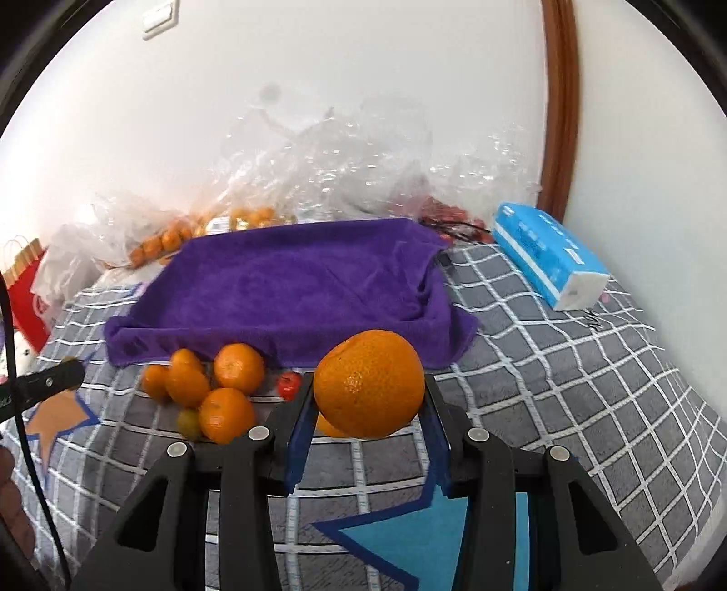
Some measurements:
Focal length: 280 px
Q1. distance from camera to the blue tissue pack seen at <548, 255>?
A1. Around 25.3 cm

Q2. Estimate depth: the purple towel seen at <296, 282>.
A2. Around 30.9 cm

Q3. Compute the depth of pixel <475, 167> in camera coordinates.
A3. Around 40.8 cm

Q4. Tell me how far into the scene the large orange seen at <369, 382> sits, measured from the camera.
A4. Around 8.8 cm

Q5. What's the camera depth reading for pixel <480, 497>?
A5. Around 5.0 cm

